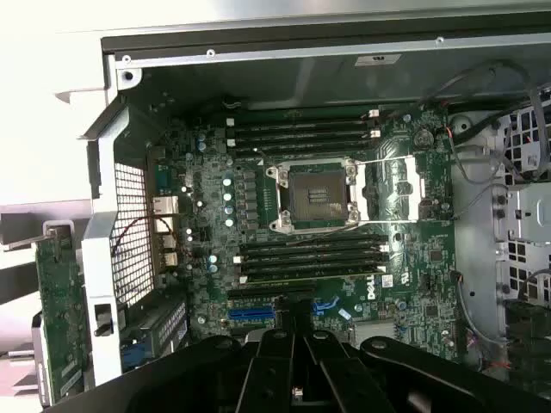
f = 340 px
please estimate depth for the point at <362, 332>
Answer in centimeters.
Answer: 35.0 cm
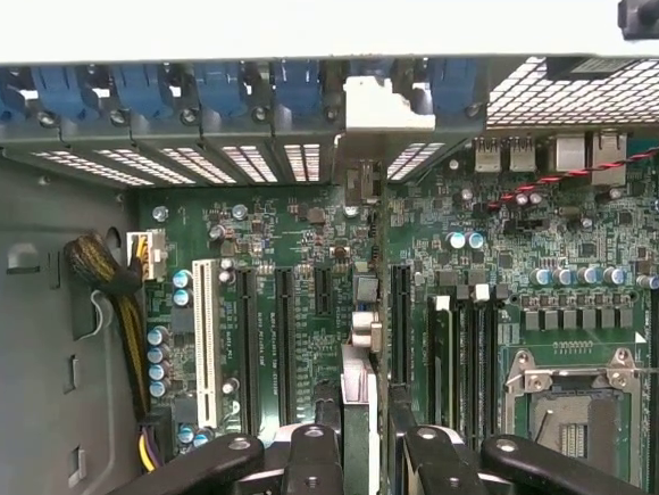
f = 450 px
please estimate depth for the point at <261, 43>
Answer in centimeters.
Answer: 8.8 cm
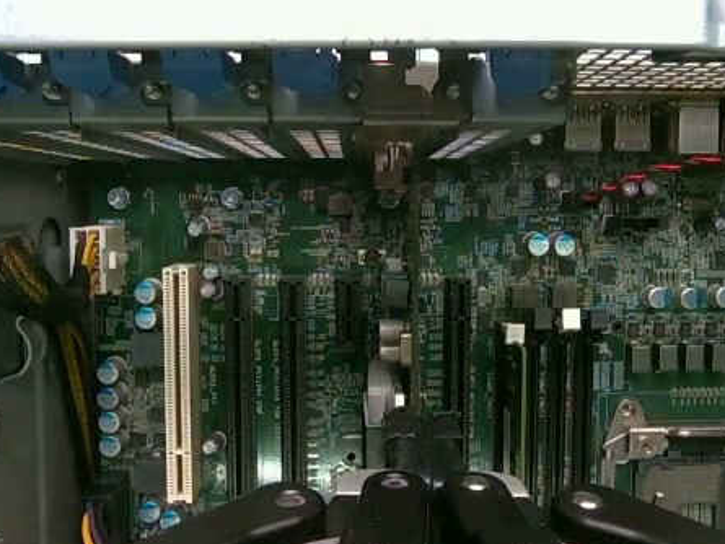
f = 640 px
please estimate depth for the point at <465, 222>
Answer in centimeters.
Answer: 24.1 cm
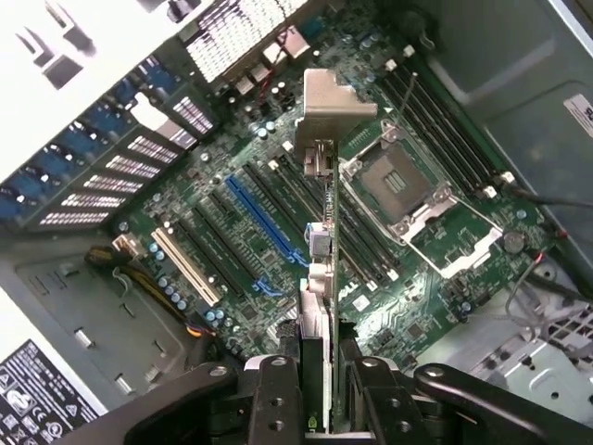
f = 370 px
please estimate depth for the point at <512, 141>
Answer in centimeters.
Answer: 31.0 cm
